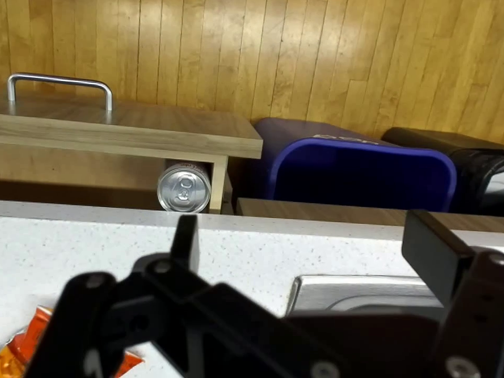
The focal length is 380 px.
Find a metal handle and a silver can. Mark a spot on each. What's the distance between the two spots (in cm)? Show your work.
Metal handle: at (17, 76), depth ≈ 40.5 cm
Silver can: at (185, 188), depth ≈ 39.4 cm
Difference across the image ≈ 21.4 cm
Depth difference = 40.5 - 39.4 = 1.1 cm
Total distance = √(difference across the image² + depth difference²) = √(21.4² + 1.1²) = 21.4 cm
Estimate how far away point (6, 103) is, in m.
0.400
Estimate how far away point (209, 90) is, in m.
1.145
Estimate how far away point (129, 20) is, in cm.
105.9
